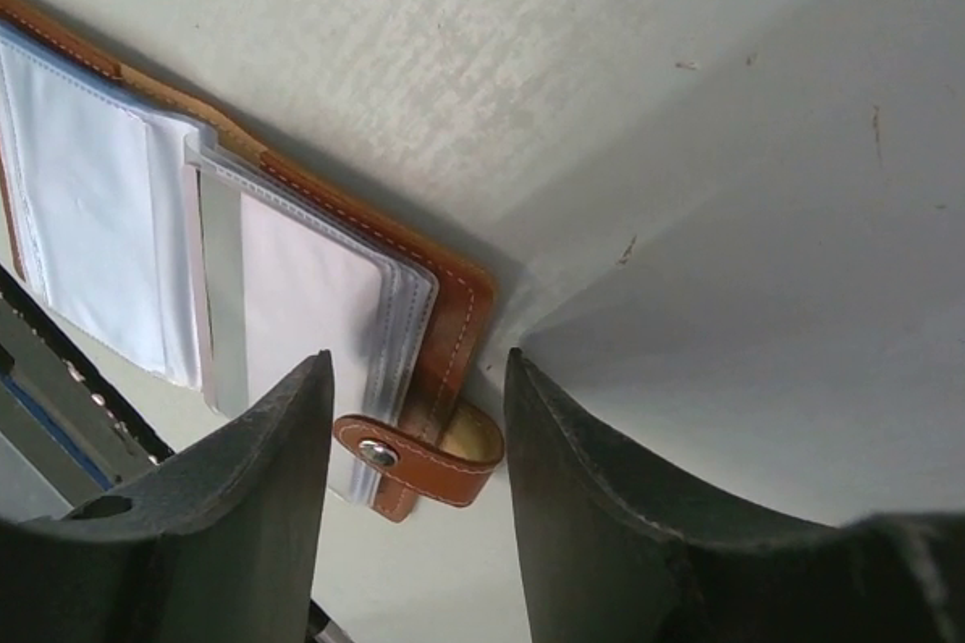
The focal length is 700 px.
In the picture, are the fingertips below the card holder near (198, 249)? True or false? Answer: True
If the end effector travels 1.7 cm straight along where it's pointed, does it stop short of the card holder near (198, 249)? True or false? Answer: True
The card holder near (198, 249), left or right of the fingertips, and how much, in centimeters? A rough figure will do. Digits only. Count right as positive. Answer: -5
